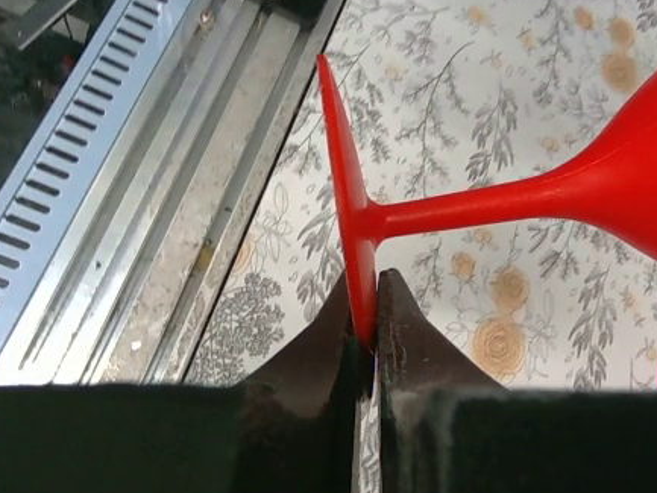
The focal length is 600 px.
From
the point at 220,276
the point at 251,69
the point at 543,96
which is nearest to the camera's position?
the point at 220,276

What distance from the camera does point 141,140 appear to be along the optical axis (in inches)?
14.19

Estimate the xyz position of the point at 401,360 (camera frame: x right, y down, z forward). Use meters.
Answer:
(0.011, 0.017, 0.089)

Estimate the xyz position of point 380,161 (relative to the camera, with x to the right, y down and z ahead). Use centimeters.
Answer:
(3.5, -5.8, 39.8)

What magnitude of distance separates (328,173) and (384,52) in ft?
0.34

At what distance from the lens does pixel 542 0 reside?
0.47m

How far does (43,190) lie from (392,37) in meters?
0.25

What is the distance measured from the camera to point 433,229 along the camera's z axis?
0.438 feet

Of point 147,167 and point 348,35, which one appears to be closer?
point 147,167

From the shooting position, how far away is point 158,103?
368 millimetres

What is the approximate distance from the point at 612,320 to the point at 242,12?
339 millimetres

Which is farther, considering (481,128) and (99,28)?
(481,128)

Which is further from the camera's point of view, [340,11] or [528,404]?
[340,11]

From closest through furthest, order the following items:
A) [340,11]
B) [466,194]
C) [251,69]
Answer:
[466,194] → [251,69] → [340,11]

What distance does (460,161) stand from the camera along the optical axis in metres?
0.41

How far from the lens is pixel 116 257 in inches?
13.56

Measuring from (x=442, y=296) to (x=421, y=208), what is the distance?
0.877ft

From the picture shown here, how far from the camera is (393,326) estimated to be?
104 mm

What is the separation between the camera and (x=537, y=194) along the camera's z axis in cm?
12.9

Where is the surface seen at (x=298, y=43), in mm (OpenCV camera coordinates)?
(-21, -139, 401)

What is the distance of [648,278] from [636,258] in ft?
0.06

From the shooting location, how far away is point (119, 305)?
0.34 m
